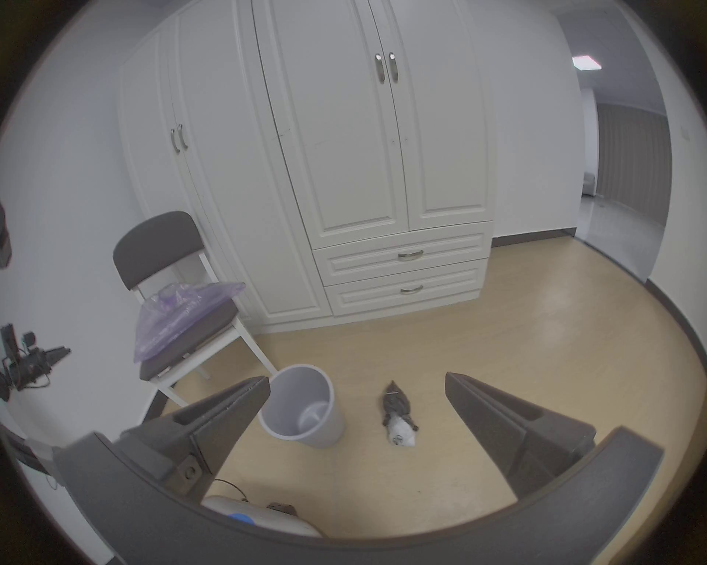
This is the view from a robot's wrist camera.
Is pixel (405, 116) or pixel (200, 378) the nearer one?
Pixel (405, 116)
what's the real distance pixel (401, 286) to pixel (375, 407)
Approximately 52.3 cm
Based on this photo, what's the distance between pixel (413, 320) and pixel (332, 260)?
Approximately 50.4 cm
